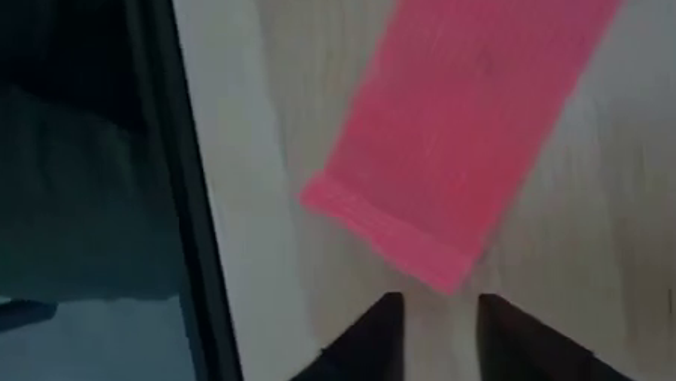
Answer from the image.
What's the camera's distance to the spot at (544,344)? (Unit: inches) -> I'd say 2.8in.
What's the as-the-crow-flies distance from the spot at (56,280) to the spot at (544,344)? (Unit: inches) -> Best guess: 20.1in.
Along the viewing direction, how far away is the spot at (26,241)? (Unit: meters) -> The camera is 0.480m from the spot at (26,241).
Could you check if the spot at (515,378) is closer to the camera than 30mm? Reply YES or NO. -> NO.
